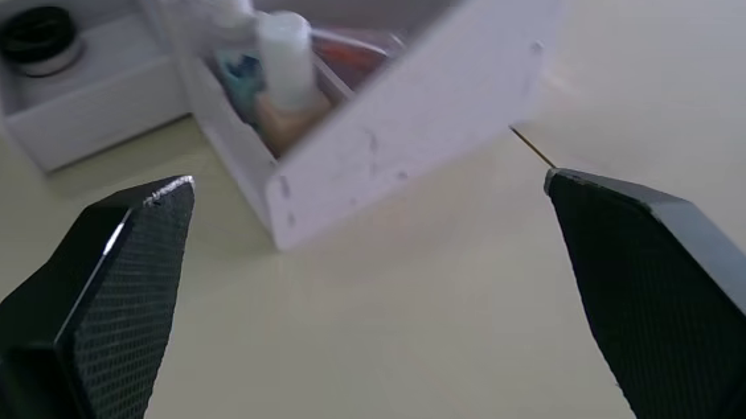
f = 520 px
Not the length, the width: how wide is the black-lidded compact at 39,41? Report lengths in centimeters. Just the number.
5
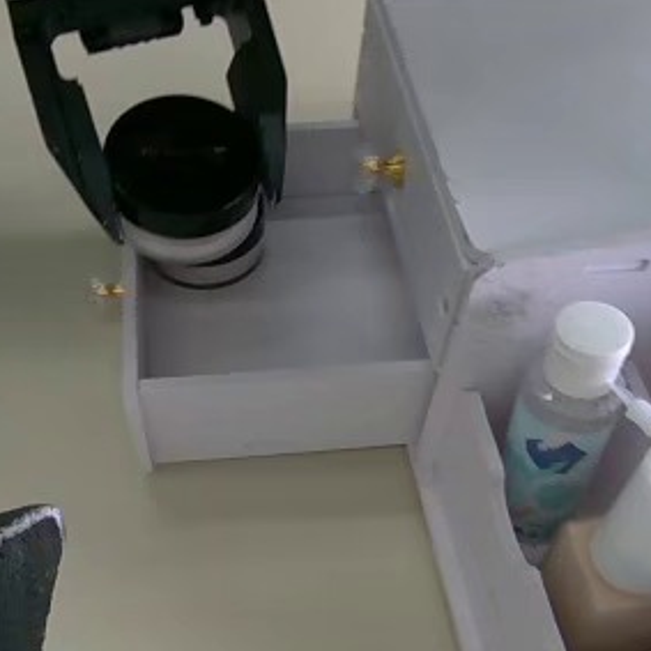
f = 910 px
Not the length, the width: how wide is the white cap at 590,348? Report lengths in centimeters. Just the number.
2
